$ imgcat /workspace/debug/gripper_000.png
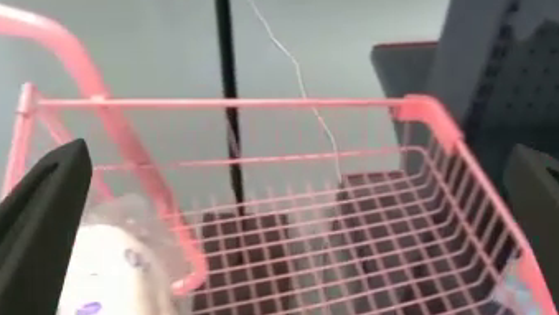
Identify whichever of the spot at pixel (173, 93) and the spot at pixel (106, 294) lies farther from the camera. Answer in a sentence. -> Between the spot at pixel (106, 294) and the spot at pixel (173, 93), the one that lies farther from the camera is the spot at pixel (173, 93).
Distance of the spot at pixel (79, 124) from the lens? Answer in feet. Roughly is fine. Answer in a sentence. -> The distance between the lens and the spot at pixel (79, 124) is 5 ft.
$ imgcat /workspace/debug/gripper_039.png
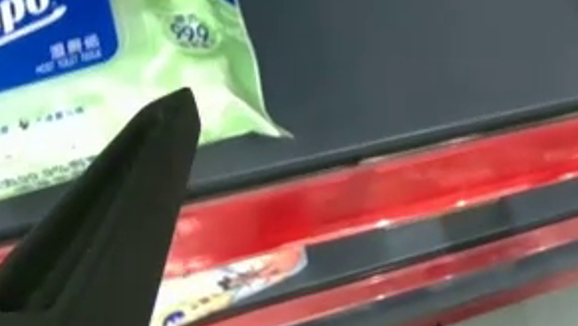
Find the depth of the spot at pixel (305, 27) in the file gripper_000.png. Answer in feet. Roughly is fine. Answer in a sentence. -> From the lens, the spot at pixel (305, 27) in the file gripper_000.png is about 6 ft away.
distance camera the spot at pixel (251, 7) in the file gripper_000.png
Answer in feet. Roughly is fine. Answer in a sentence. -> The range from the camera to the spot at pixel (251, 7) in the file gripper_000.png is 7 ft.
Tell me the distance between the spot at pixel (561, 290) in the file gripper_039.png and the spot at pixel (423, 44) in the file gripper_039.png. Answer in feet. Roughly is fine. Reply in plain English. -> Straight-line distance, the spot at pixel (561, 290) in the file gripper_039.png to the spot at pixel (423, 44) in the file gripper_039.png: 3 ft.
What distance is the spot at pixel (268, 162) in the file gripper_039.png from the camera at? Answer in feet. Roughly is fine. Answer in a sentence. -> From the look of it, the spot at pixel (268, 162) in the file gripper_039.png is 1 ft from the camera.
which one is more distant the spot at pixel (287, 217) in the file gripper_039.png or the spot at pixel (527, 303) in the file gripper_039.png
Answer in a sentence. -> Looking at the spot at pixel (287, 217) in the file gripper_039.png and the spot at pixel (527, 303) in the file gripper_039.png, the one further back is the spot at pixel (527, 303) in the file gripper_039.png.
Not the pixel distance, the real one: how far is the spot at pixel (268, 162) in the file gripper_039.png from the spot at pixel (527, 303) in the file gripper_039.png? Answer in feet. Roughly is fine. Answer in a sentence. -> The 3D distance between the spot at pixel (268, 162) in the file gripper_039.png and the spot at pixel (527, 303) in the file gripper_039.png comes to 3 ft.
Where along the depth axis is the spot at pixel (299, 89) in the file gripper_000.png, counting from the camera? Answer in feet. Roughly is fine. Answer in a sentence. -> The spot at pixel (299, 89) in the file gripper_000.png sits 6 ft from the camera.
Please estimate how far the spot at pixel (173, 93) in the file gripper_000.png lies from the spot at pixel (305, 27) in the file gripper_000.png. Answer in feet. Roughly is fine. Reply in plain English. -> Straight-line distance, the spot at pixel (173, 93) in the file gripper_000.png to the spot at pixel (305, 27) in the file gripper_000.png: 2 ft.
